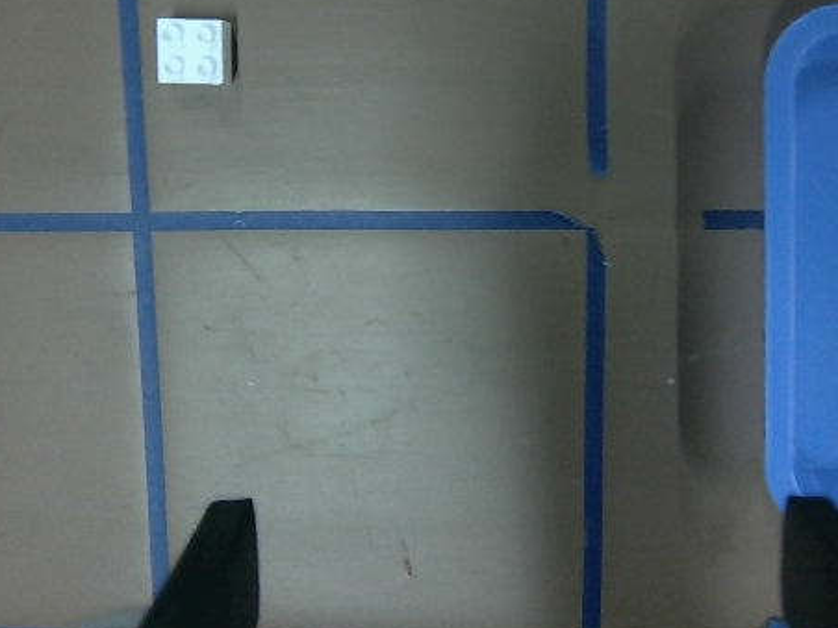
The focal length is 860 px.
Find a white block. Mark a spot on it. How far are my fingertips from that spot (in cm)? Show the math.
Where the fingertips would meet: at (523, 506), depth ≈ 16.0 cm
White block: at (195, 47), depth ≈ 43.5 cm
Ahead = object depth − fingertip depth = 43.5 − 16.0 = 27.5 cm
Right of the fingertips ≈ -14.5 cm
Down from the fingertips ≈ -13.4 cm
Distance = √(ahead² + right² + down²) = √(27.5² + (-14.5)² + (-13.4)²) = 33.9 cm
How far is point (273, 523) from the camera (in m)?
0.483
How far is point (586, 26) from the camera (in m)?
0.446
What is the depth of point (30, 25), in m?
0.451
